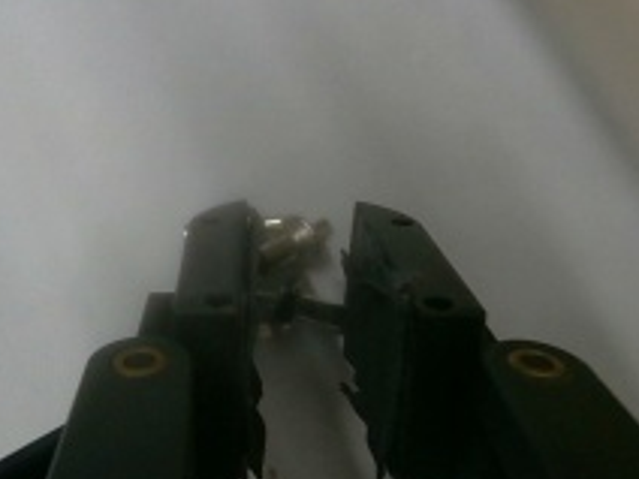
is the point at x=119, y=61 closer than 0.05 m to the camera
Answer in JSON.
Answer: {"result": false}
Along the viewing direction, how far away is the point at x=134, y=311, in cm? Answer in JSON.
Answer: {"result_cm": 10.9}
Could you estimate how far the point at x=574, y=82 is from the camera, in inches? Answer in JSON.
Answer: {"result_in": 5.3}
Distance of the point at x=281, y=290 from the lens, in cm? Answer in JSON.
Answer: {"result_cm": 9.5}
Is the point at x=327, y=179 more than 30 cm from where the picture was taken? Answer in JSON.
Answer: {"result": false}
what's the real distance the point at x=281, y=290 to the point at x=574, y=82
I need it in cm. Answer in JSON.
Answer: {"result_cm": 7.8}
